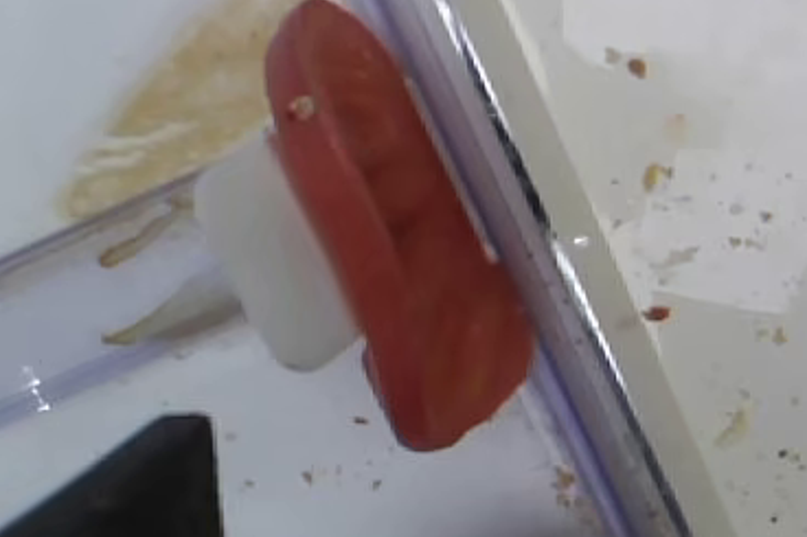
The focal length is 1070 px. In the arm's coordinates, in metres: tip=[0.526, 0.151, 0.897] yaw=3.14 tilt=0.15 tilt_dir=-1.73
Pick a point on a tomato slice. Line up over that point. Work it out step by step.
Tomato slice: pixel (441, 316)
Spot straight below the gripper: (513, 265)
Error right in the picture ≈ -0.013 m
Error up in the picture ≈ -0.003 m
Picture right, in the arm's axes = (cos(yaw), sin(yaw)) = (cos(3.14), sin(3.14)) = (-1.000, 0.002)
Picture up, in the arm's axes = (-sin(yaw), cos(yaw)) = (-0.002, -1.000)
Move = error right * picture right + error up * picture up = -0.013 * (-1.000, 0.002) + (-0.003) * (-0.002, -1.000) = (0.013, 0.003) m
New position = tip + move = (0.526, 0.151) + (0.013, 0.003) = (0.539, 0.154) m
Distance to move = sqrt(0.013^2 + 0.003^2) = 0.013 m
Lined up already (within 0.02 m)? 0.013 < 0.02, so yes
